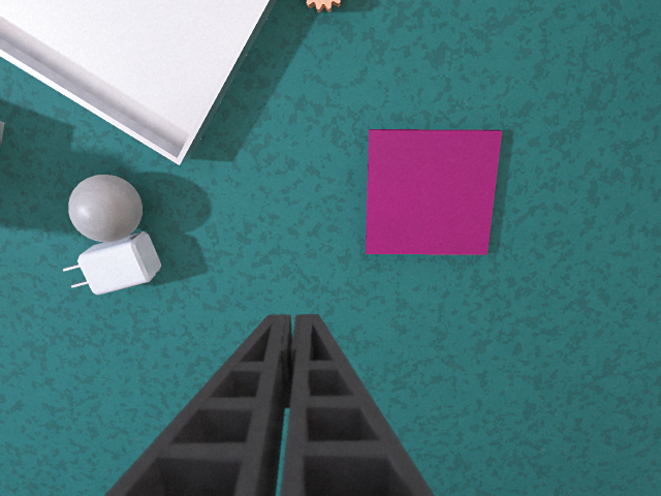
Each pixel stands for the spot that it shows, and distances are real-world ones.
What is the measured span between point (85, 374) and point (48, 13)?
25.4 centimetres

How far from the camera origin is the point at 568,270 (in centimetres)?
34.4

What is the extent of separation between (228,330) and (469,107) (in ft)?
0.748

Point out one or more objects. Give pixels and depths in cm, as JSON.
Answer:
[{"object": "ball", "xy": [105, 208], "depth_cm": 29.2}, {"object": "tile", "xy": [431, 190], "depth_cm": 31.9}, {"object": "charger", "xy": [118, 264], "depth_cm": 31.7}]

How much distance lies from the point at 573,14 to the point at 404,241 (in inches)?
6.61

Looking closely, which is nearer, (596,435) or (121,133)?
(121,133)

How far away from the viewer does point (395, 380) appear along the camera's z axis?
1.239 feet

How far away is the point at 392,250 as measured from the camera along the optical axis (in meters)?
0.334

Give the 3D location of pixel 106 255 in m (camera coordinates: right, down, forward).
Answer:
(-0.144, 0.005, 0.316)

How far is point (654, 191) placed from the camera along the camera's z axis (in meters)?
0.325

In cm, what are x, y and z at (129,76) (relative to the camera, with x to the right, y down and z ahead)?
(-12.4, -10.5, 30.1)

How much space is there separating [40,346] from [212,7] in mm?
276

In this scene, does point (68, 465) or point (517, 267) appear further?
point (68, 465)

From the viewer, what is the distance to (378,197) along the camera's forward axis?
0.321 metres

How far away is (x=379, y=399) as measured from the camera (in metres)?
0.384

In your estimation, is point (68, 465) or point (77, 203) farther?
point (68, 465)

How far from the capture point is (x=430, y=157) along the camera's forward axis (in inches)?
12.29

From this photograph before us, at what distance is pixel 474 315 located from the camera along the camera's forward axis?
1.173 feet
